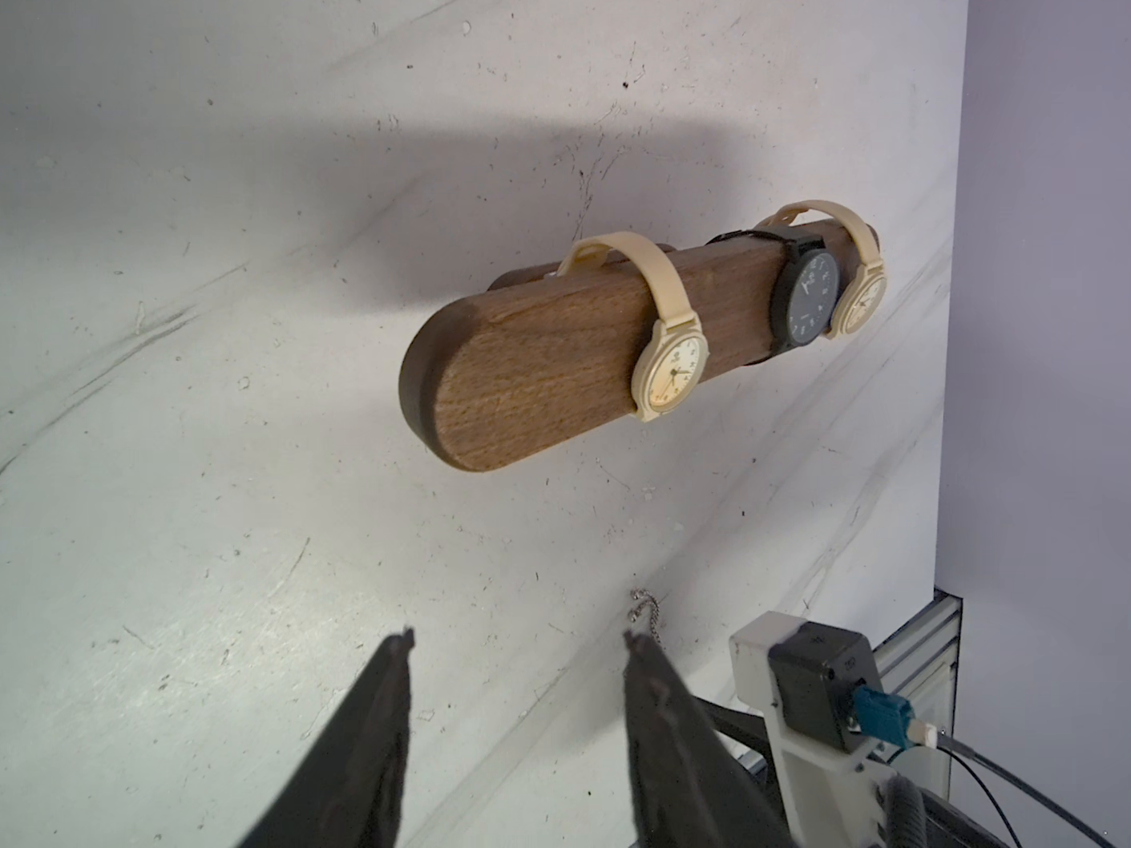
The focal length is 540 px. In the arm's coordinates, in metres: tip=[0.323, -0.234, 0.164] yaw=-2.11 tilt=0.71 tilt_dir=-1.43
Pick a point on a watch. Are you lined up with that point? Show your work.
Watch: at (668, 369)
Spot straight below the gripper: (325, 482)
Offset right in the picture ≈ 0.095 m
Offset up in the picture ≈ 0.043 m
Picture right, in the arm's axes = (cos(yaw), sin(yaw)) = (cos(-2.11), sin(-2.11)) = (-0.513, -0.858)
Picture up, in the arm's axes = (-sin(yaw), cos(yaw)) = (0.858, -0.513)
Move = offset right · picture right + offset up · picture up = 0.095 · (-0.513, -0.858) + 0.043 · (0.858, -0.513) = (-0.012, -0.104) m
Goal = tip + move = (0.323, -0.234) + (-0.012, -0.104) = (0.311, -0.338) m
Distance to move = √((-0.012)² + (-0.104)²) = 0.105 m
Lined up (within 0.02 m)? 0.105 ≥ 0.02, so no
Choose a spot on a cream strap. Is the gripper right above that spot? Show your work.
Cream strap: at (588, 255)
Spot straight below the gripper: (325, 482)
Offset right in the picture ≈ 0.084 m
Offset up in the picture ≈ 0.083 m
Picture right, in the arm's axes = (cos(yaw), sin(yaw)) = (cos(-2.11), sin(-2.11)) = (-0.513, -0.858)
Picture up, in the arm's axes = (-sin(yaw), cos(yaw)) = (0.858, -0.513)
Move = offset right · picture right + offset up · picture up = 0.084 · (-0.513, -0.858) + 0.083 · (0.858, -0.513) = (0.028, -0.115) m
Goal = tip + move = (0.323, -0.234) + (0.028, -0.115) = (0.351, -0.349) m
Distance to move = √(0.028² + (-0.115)²) = 0.118 m
Lined up (within 0.02 m)? 0.118 ≥ 0.02, so no
